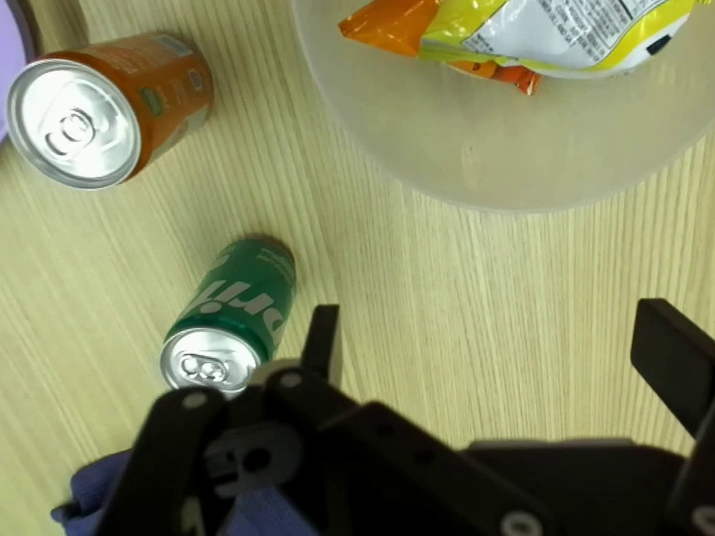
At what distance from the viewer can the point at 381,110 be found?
0.826ft

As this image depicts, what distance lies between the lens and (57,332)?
40.2 centimetres

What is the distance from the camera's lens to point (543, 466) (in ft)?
0.299

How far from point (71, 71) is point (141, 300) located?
19.6 cm

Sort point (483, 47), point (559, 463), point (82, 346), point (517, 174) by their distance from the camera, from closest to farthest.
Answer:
point (559, 463), point (483, 47), point (517, 174), point (82, 346)

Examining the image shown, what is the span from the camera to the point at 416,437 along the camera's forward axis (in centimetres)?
9.1

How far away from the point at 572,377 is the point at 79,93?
0.351 meters

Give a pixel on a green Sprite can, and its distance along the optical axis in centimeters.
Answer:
(232, 305), 28.7 centimeters

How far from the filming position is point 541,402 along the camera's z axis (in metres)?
0.406

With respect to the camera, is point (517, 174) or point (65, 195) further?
point (65, 195)

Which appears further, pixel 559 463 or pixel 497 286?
pixel 497 286

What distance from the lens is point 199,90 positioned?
0.291 metres

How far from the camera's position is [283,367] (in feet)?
0.395

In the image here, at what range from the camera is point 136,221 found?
0.358 metres

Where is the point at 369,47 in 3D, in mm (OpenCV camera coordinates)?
(6, -103, 254)

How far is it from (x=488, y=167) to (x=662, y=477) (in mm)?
206

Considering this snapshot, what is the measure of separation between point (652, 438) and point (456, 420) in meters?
0.154

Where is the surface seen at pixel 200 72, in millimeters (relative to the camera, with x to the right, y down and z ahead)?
(-83, -104, 296)
